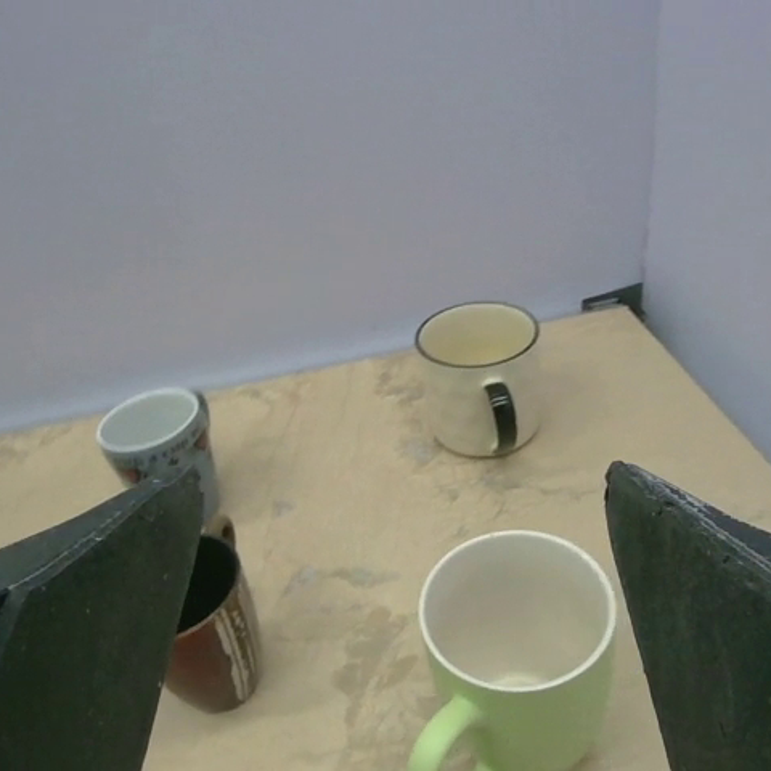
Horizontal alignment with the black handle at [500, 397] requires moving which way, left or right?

Right

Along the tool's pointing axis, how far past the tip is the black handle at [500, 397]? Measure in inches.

8.8 in

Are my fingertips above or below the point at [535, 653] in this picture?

Above

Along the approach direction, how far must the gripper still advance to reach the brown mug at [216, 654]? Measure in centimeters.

5.9 cm

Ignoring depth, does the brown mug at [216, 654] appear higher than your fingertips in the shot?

No

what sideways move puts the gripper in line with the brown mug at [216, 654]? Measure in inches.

Left 3.6 in

